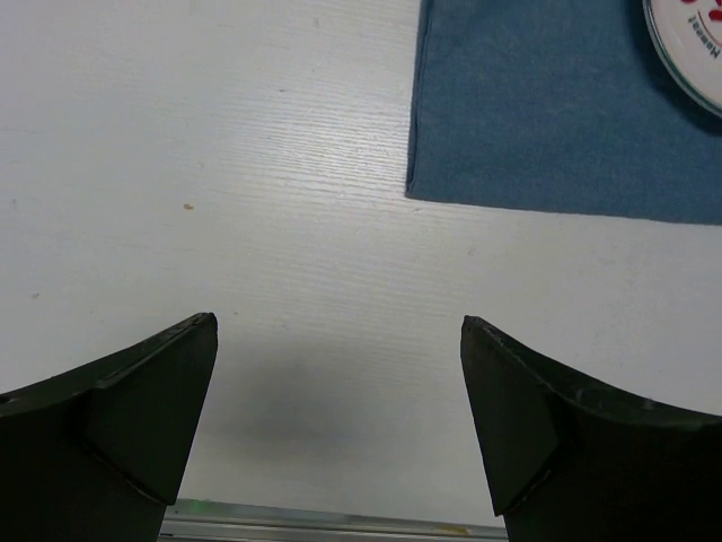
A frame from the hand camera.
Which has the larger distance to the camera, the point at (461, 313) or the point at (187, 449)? the point at (461, 313)
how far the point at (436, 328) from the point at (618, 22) 25.1 cm
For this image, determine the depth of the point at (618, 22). 30.9 cm
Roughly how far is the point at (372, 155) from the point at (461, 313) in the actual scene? 12.9 cm
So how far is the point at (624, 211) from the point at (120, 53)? 36.8 cm
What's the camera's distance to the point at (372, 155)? 30.7 cm
